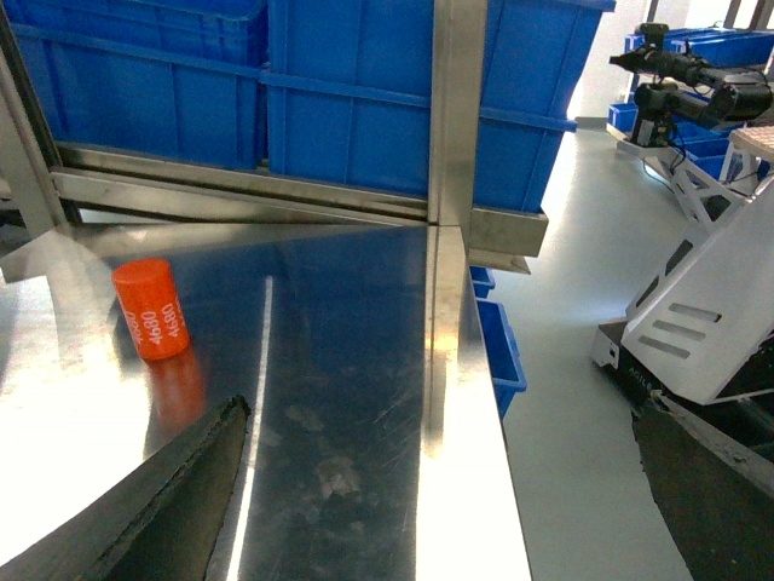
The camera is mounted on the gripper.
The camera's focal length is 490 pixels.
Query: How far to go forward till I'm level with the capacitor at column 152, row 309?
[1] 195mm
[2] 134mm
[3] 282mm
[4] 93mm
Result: [3]
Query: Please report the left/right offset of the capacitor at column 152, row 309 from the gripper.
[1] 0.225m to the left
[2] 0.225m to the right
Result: [1]
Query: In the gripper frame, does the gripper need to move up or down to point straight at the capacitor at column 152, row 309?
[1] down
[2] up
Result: [1]
